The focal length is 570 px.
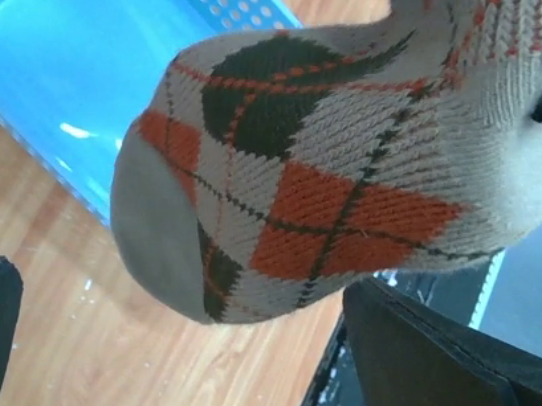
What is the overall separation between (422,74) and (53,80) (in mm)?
395

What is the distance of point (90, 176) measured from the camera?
1.426 feet

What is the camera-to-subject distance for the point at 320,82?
103mm

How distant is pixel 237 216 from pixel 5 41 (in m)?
0.39

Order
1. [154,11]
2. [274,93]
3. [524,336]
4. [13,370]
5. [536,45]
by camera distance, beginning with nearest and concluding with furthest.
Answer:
[536,45] < [274,93] < [13,370] < [154,11] < [524,336]

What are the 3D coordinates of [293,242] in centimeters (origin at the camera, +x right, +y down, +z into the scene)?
(0.4, 0.7, 10.8)

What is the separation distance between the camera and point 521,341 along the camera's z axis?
24.42 inches

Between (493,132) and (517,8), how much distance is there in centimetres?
1.8

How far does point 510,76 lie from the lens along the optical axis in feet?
0.29

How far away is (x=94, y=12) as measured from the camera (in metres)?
0.45

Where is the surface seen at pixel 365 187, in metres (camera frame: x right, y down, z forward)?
(0.015, -0.003, 0.099)

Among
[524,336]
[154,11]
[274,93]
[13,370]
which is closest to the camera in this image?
[274,93]

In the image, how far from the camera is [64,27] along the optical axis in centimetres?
43.8

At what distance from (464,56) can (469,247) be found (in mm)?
32

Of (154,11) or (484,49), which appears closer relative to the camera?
(484,49)

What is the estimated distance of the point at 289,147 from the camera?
0.10 meters

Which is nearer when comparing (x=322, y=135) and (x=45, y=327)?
(x=322, y=135)

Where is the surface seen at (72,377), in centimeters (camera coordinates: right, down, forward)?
(-15.1, 13.3, 41.5)

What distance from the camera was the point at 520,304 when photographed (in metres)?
0.62

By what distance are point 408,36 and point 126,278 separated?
0.38 metres

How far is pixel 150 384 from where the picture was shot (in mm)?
442

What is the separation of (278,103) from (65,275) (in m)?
0.36

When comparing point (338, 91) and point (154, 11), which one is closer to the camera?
point (338, 91)
